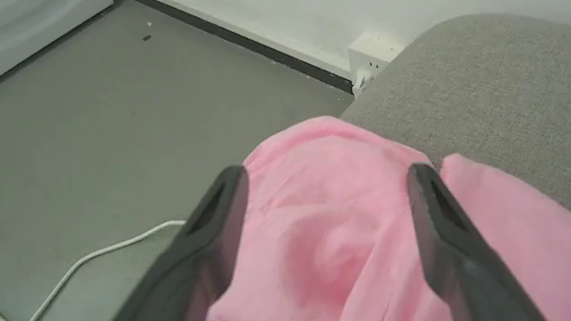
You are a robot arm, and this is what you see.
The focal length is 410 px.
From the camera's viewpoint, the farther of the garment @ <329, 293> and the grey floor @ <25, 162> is the grey floor.
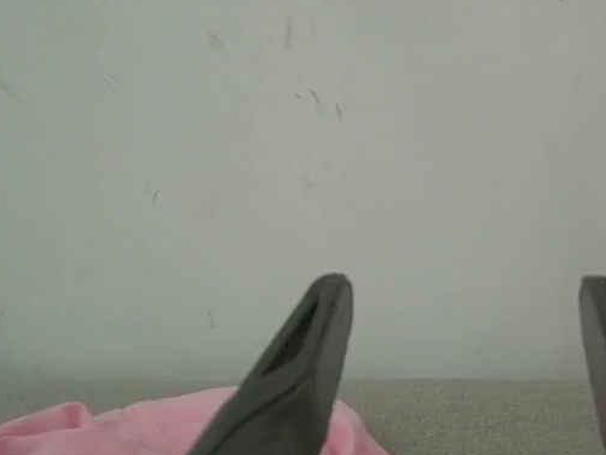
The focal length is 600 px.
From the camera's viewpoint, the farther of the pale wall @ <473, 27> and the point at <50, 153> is the point at <50, 153>.
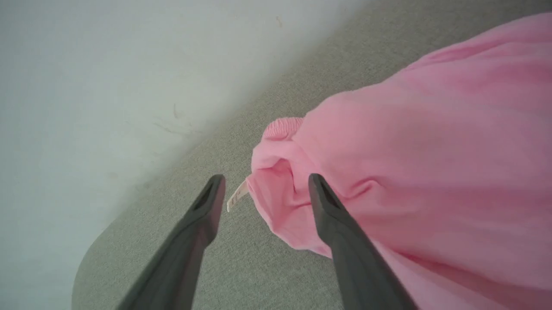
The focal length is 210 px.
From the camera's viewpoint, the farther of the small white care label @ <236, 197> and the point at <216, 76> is the point at <216, 76>.
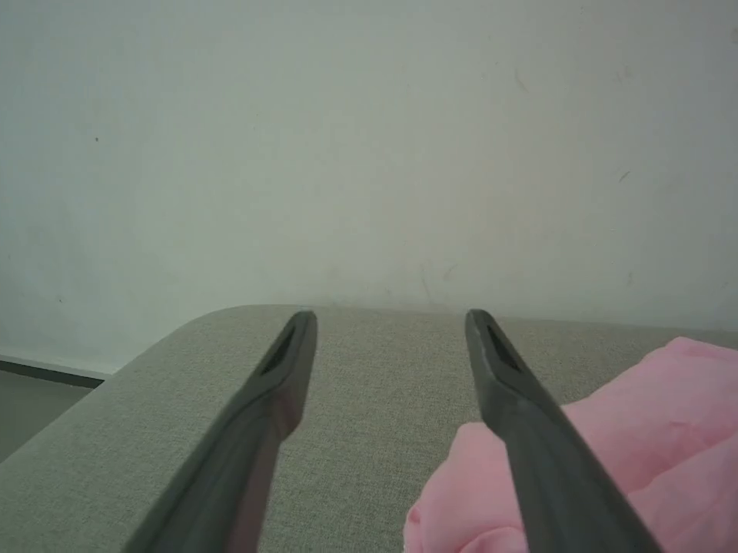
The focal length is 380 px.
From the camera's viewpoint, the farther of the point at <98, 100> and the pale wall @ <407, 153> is the point at <98, 100>.
